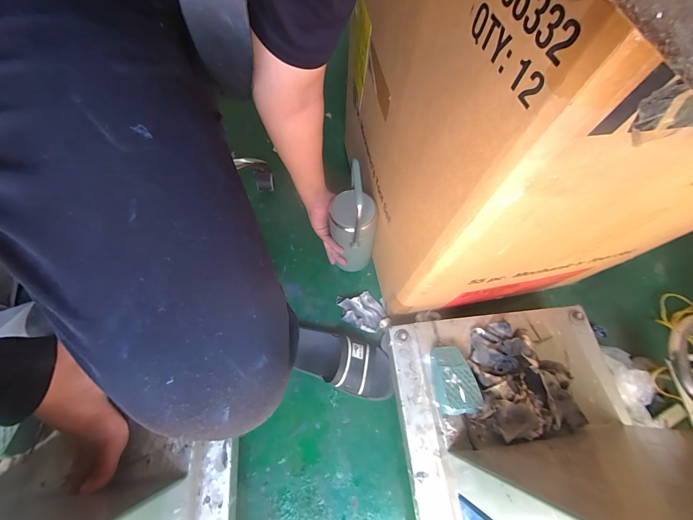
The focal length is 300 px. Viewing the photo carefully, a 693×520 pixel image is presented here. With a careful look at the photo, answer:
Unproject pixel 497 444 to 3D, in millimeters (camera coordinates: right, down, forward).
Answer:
(240, 292, 482)

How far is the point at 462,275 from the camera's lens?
459 mm

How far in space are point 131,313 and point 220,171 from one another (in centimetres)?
11.4

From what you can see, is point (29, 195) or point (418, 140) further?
point (418, 140)

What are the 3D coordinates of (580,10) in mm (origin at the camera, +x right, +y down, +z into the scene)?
(124, -132, 160)

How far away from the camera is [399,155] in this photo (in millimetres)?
438

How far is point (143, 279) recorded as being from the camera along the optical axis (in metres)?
0.172

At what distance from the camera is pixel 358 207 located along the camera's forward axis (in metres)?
0.513

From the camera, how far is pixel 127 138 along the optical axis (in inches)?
7.34

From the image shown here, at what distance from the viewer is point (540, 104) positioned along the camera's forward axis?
0.649ft

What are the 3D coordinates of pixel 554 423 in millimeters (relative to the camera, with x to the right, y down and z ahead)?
(337, 265, 492)

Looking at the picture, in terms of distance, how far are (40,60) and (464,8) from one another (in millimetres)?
299

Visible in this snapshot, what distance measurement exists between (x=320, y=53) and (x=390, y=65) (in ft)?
0.465

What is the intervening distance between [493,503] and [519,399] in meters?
0.177

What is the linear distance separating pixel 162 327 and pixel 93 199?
0.086m

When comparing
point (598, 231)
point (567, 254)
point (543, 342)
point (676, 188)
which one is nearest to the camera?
point (676, 188)

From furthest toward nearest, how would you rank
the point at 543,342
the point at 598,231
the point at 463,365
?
the point at 543,342 → the point at 463,365 → the point at 598,231

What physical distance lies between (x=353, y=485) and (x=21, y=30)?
74.0 cm

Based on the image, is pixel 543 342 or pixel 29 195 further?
pixel 543 342

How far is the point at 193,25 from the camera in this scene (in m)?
0.238

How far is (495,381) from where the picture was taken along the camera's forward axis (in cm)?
53.6

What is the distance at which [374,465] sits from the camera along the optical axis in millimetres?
606

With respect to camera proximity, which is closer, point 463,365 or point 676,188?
point 676,188
